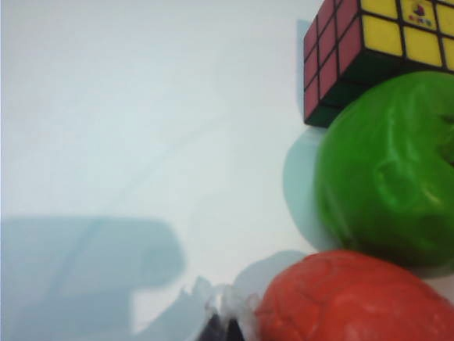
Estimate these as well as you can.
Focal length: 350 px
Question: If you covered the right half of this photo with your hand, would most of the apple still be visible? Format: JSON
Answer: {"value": "no"}

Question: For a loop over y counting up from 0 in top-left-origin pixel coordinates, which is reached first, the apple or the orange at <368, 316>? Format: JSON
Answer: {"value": "the apple"}

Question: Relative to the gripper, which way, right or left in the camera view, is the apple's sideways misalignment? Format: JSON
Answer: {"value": "right"}

